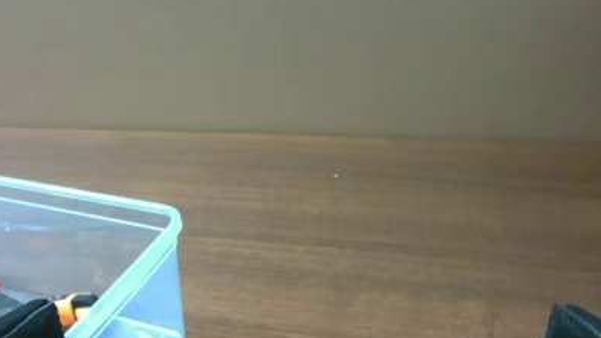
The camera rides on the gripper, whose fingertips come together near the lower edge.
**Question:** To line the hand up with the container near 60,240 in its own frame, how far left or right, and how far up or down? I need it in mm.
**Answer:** The gripper should go 191 mm to the left and 154 mm down.

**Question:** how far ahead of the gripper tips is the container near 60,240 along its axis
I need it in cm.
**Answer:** Approximately 24.3 cm.

